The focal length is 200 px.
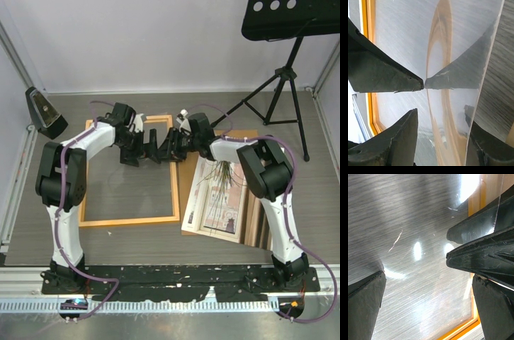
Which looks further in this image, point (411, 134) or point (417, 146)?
point (417, 146)

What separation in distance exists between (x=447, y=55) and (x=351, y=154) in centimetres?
12.1

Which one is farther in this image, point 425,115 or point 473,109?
point 425,115

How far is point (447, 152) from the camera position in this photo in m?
0.197

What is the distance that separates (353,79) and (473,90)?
0.408 ft

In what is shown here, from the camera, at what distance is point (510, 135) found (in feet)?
0.332

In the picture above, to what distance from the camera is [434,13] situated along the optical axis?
17.9cm

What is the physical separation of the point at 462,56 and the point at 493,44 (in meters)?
0.032

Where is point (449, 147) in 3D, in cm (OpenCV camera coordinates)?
(1.8, 6.3, 19.2)

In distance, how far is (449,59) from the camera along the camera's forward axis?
171mm

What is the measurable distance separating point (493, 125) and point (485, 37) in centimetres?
6.0

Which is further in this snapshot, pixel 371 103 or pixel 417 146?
pixel 371 103

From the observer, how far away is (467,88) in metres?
0.155

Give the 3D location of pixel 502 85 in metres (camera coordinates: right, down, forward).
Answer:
(0.046, 0.002, 0.125)

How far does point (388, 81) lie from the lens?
0.679 ft

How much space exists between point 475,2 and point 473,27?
0.016m

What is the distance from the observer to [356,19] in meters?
0.457

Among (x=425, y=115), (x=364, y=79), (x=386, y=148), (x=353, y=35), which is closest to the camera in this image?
(x=386, y=148)

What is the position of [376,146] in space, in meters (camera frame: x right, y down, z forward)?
(-0.022, 0.026, 0.082)

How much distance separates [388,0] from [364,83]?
12.3 centimetres

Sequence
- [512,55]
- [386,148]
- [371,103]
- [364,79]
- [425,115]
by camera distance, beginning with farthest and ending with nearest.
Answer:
1. [371,103]
2. [425,115]
3. [364,79]
4. [512,55]
5. [386,148]

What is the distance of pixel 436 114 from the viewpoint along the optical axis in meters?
0.205

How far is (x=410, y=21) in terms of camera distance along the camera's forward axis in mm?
222
